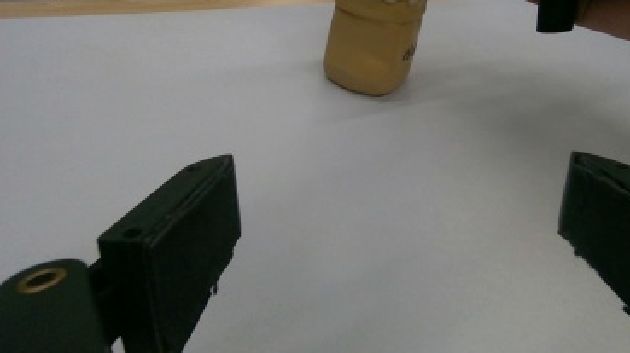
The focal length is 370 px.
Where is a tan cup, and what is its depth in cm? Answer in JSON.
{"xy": [374, 24], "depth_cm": 25.9}
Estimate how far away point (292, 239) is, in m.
0.18
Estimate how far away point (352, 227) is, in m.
0.20
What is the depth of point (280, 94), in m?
0.28
